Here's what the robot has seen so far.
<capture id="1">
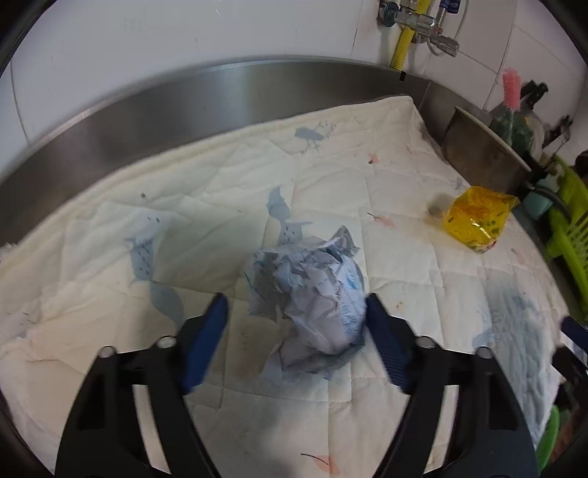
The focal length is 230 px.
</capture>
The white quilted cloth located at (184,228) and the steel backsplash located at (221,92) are 10.3 cm apart.
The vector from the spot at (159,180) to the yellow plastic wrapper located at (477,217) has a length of 28.2 cm.
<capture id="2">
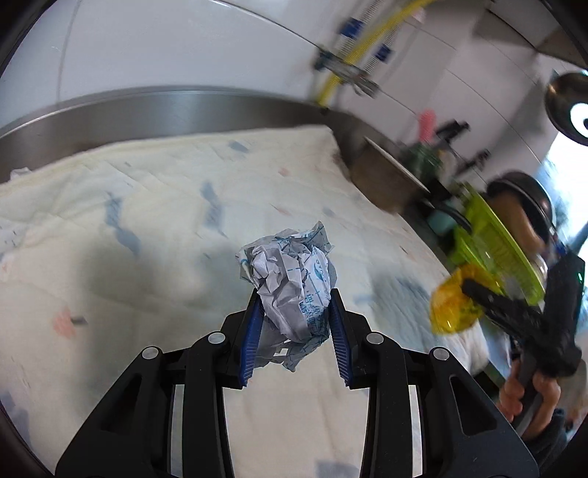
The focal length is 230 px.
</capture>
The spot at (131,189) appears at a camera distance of 18.1 cm.
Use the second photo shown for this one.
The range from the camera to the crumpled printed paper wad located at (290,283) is 10.9 cm.
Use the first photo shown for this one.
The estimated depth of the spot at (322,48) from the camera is 17.3 cm.
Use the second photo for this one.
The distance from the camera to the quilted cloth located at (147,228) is 18.1 cm.
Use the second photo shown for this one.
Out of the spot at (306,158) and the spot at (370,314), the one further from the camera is the spot at (306,158).
